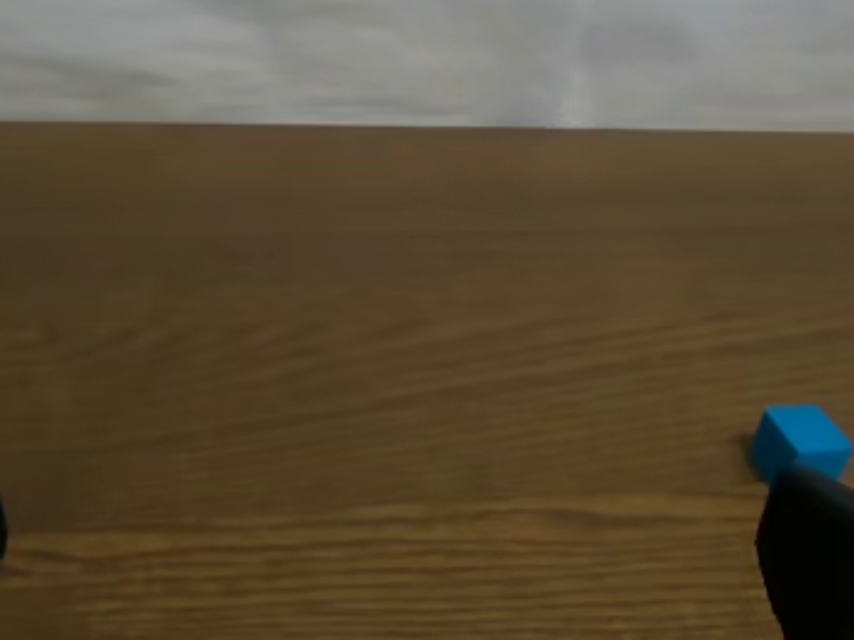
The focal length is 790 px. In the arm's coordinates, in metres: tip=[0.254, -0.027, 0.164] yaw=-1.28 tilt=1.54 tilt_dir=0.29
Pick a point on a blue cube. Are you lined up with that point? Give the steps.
Blue cube: pixel (801, 439)
Spot straight below the gripper: below the picture
Offset right in the picture: about 0.176 m
Offset up in the picture: about 0.186 m
Picture right, in the arm's axes = (cos(yaw), sin(yaw)) = (cos(-1.28), sin(-1.28)) = (0.287, -0.958)
Picture up, in the arm's axes = (-sin(yaw), cos(yaw)) = (0.958, 0.287)
Move = offset right * picture right + offset up * picture up = 0.176 * (0.287, -0.958) + 0.186 * (0.958, 0.287) = (0.229, -0.115) m
New position = tip + move = (0.254, -0.027) + (0.229, -0.115) = (0.483, -0.142) m
Length of the move = sqrt(0.229^2 + (-0.115)^2) = 0.256 m
Lined up (within 0.02 m)? 0.256 >= 0.02, so no
